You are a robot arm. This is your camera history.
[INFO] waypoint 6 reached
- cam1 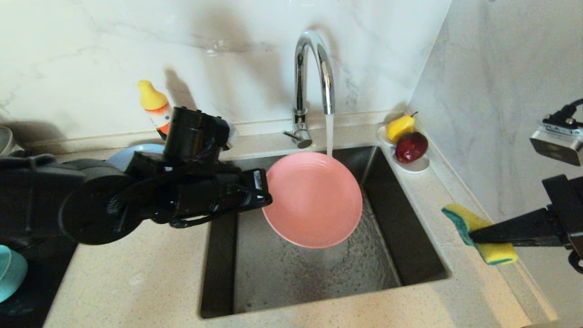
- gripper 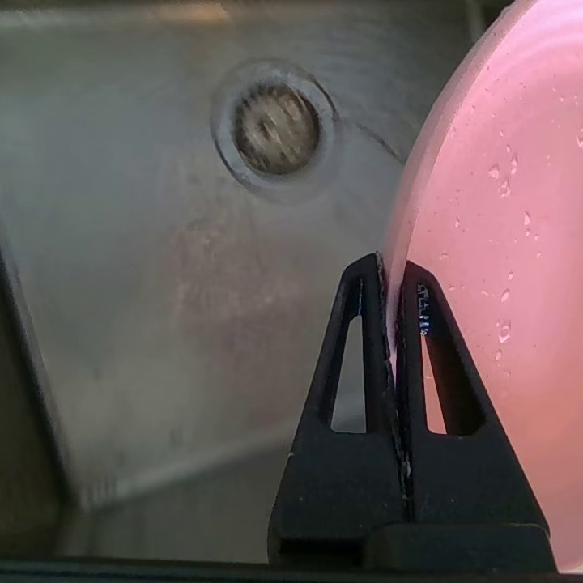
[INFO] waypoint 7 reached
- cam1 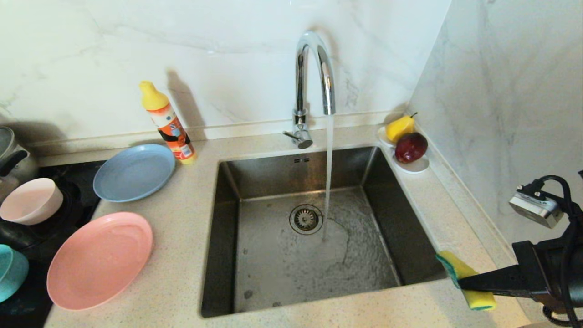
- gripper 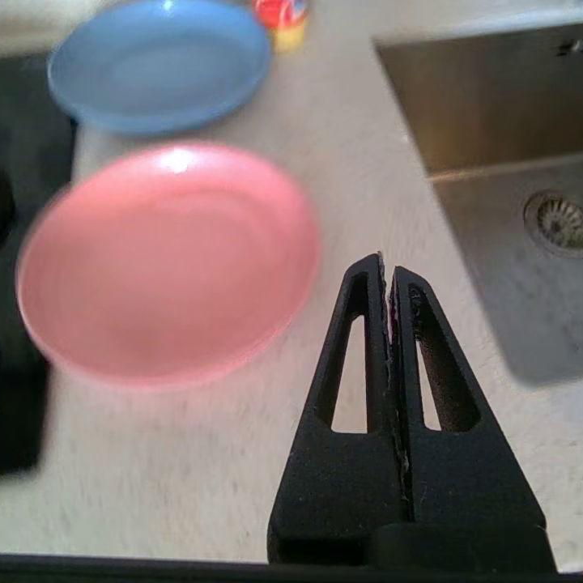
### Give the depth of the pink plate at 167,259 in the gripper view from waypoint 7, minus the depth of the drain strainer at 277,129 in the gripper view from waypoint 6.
-9.9cm

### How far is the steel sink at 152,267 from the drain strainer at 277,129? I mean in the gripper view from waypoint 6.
16.8cm

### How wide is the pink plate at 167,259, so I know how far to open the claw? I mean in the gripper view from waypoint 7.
20.1cm

